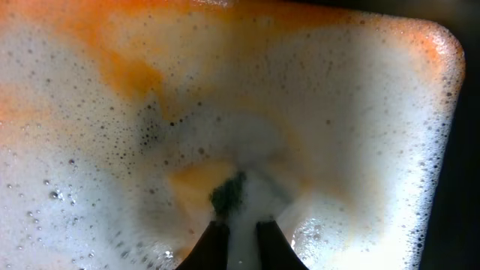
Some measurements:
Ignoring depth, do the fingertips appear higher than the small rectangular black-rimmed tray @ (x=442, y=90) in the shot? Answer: no
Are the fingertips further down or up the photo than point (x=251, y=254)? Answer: up
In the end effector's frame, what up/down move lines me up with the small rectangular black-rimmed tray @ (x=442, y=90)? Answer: 49 mm up
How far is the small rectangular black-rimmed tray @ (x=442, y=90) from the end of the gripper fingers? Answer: 88 mm
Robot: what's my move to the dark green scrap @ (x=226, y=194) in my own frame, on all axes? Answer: 4 mm left, 15 mm up and 2 mm back
